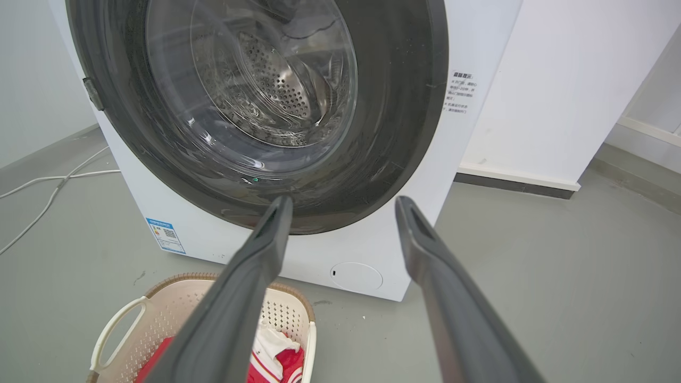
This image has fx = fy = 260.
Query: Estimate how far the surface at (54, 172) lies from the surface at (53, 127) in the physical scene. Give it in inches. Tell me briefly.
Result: Somewhere around 7.5 inches.
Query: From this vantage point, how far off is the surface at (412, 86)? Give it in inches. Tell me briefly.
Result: The camera is 11.0 inches from the surface at (412, 86).
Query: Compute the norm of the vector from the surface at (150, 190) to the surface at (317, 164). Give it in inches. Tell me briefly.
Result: They're about 14.8 inches apart.
